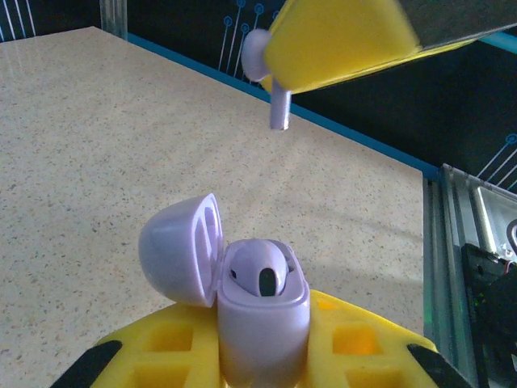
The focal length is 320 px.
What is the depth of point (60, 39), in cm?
56.3
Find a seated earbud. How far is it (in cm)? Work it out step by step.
Location: (259, 270)
Edge pixels: (229, 267), (287, 267)
Size in pixels = 287 - 229 = 58 px
True size ≈ 1.2 cm
Distance = focal length * true size / size in pixels = 320 * 1.2 / 58 = 6.6 cm
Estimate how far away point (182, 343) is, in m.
0.07
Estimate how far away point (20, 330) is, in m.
0.22
